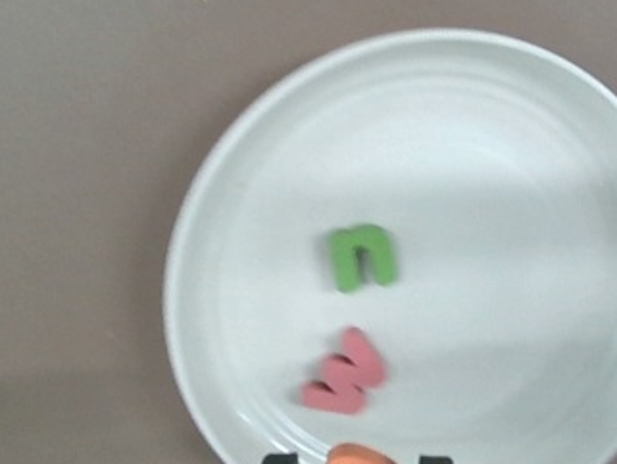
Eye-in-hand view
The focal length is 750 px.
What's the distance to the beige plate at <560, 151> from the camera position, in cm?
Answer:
Roughly 27.7 cm.
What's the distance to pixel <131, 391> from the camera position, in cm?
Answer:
Roughly 30.0 cm.
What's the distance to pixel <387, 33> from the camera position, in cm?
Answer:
Roughly 27.6 cm.
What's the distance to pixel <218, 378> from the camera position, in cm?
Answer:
Roughly 28.5 cm.
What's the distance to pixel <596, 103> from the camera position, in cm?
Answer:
Roughly 26.2 cm.
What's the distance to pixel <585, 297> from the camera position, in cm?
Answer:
Roughly 29.4 cm.
